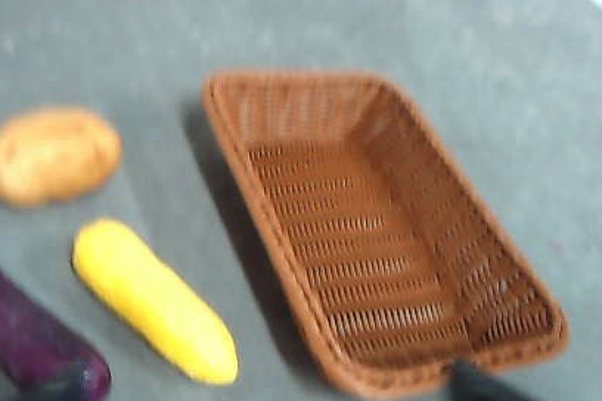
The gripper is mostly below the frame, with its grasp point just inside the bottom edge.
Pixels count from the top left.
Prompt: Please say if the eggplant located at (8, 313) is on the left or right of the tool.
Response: left

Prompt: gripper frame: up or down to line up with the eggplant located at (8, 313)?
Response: down

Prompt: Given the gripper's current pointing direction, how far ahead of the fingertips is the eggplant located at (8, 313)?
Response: 21.9 centimeters

